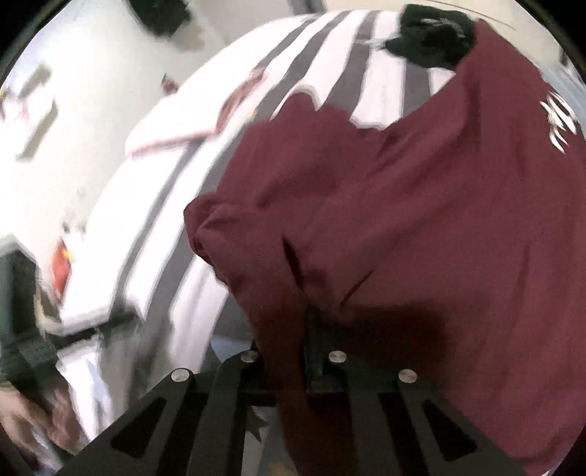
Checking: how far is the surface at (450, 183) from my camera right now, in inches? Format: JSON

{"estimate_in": 5.1}

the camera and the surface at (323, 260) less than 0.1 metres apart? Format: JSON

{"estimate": false}

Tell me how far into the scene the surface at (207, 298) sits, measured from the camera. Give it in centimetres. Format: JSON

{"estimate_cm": 19.9}

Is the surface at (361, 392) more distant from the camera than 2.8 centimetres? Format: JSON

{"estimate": true}

